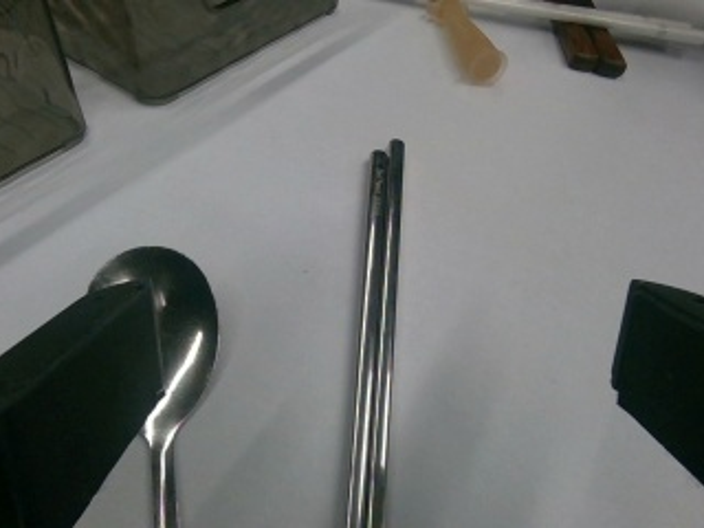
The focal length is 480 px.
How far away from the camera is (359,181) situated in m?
0.201

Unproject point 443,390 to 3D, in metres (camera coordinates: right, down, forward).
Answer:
(0.028, 0.039, 0.148)

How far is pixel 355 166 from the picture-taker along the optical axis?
0.206m

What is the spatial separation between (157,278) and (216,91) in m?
0.124

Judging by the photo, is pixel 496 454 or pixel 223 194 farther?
pixel 223 194

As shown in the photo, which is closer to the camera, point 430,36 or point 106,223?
point 106,223

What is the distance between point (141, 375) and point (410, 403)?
8.8 cm

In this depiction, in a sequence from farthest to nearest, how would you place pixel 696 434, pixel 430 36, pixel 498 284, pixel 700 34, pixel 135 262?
1. pixel 700 34
2. pixel 430 36
3. pixel 498 284
4. pixel 135 262
5. pixel 696 434

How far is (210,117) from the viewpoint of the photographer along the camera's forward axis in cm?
21.0

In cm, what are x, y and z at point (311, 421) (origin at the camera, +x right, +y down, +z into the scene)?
(-1.2, 4.5, 13.6)

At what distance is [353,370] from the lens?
0.148 m

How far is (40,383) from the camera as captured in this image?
0.055m

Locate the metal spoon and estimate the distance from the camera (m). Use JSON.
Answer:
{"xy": [172, 331], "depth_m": 0.132}

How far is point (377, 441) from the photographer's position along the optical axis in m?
0.135

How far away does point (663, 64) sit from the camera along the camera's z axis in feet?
1.047

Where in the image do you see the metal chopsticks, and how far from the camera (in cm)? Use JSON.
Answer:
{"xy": [377, 331], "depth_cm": 15.6}

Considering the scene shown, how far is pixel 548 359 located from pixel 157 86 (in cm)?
19.0

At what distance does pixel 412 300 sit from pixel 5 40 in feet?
0.507

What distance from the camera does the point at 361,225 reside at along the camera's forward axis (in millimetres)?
186
